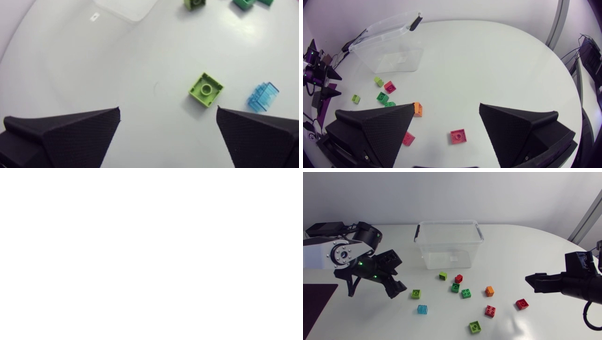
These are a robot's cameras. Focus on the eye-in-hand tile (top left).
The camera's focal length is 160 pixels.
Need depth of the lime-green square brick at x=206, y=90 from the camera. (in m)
about 0.19 m
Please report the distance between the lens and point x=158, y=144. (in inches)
about 8 in
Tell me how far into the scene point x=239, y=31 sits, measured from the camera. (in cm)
about 19 cm
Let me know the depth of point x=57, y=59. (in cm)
about 28 cm
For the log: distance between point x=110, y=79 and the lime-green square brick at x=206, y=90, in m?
about 0.14 m
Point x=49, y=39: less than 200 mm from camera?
no
